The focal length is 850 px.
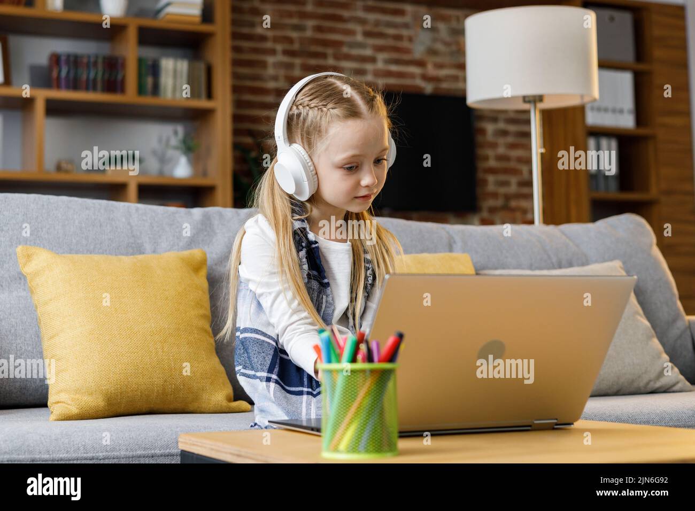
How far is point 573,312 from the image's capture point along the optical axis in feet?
3.33

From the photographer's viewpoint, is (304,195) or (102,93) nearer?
(304,195)

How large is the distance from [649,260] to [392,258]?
3.97 feet

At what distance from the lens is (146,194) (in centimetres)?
420

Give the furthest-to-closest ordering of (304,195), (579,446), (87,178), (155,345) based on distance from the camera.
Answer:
1. (87,178)
2. (155,345)
3. (304,195)
4. (579,446)

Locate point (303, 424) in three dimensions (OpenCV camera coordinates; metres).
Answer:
(-0.05, 0.21, 1.04)

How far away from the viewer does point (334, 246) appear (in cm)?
146

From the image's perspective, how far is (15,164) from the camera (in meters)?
4.03

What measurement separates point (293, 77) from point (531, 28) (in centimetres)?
217

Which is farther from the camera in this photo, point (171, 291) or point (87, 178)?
point (87, 178)

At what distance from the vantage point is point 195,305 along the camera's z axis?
181 centimetres

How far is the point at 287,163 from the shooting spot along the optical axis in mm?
1387

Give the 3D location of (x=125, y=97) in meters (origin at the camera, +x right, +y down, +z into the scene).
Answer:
(-1.03, -0.74, 3.95)

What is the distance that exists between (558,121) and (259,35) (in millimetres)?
1834

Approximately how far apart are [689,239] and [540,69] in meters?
2.87

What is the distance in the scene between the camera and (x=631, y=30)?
5.16m

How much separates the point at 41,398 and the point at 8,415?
0.13m

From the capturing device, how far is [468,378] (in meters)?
1.00

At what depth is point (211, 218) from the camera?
205 cm

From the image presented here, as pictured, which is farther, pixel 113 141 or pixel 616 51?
pixel 616 51

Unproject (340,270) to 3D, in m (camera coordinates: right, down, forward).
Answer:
(-0.01, 0.03, 1.46)

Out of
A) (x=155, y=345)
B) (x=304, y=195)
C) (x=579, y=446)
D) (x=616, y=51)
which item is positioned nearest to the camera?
(x=579, y=446)
